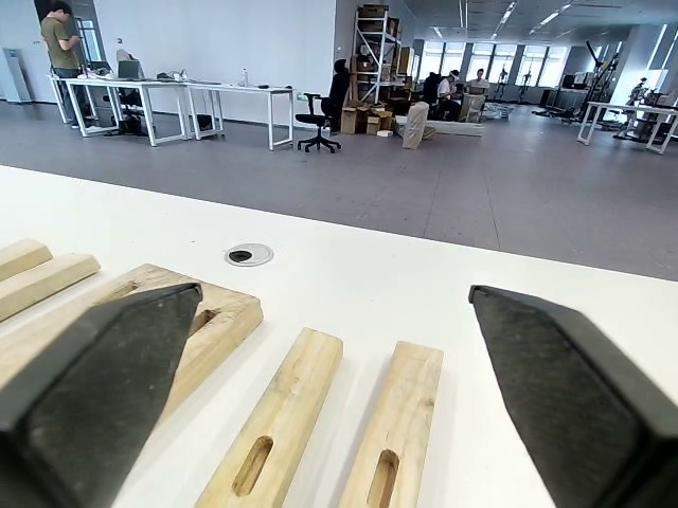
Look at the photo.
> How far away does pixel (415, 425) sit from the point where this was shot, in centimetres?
Approx. 18.9 centimetres.
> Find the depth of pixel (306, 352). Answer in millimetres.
Approx. 238 millimetres.
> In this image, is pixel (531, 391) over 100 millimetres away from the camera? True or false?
False.
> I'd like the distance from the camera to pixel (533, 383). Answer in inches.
Approx. 2.7 inches.
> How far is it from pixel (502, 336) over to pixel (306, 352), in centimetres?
Approx. 17.6 centimetres.
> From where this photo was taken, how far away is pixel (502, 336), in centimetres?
Approx. 8.1 centimetres.
